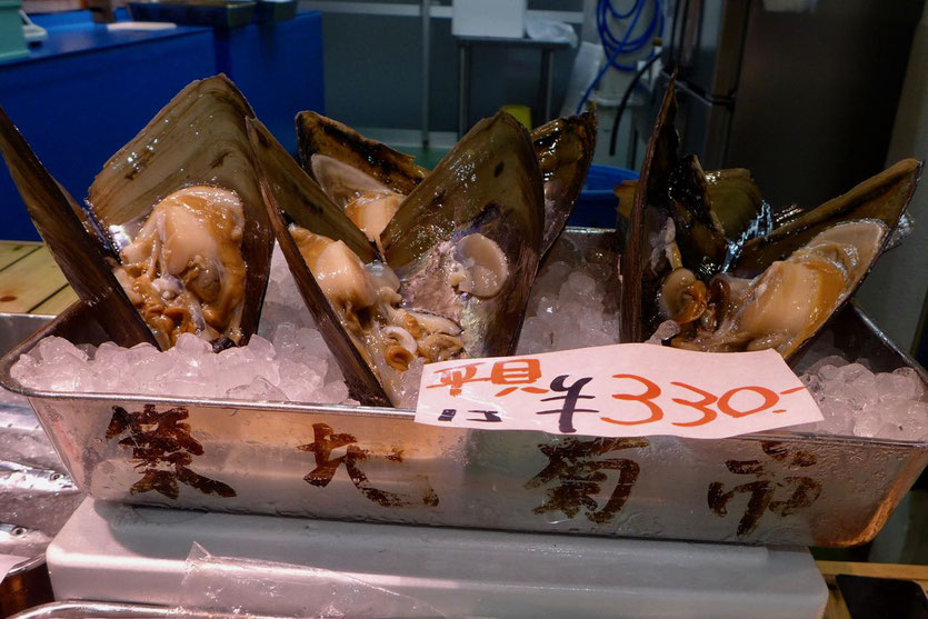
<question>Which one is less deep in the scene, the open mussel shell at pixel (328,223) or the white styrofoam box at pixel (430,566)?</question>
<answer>The white styrofoam box is nearer the lens.</answer>
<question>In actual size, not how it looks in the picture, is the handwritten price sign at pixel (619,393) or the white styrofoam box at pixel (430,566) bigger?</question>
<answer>The white styrofoam box wins.</answer>
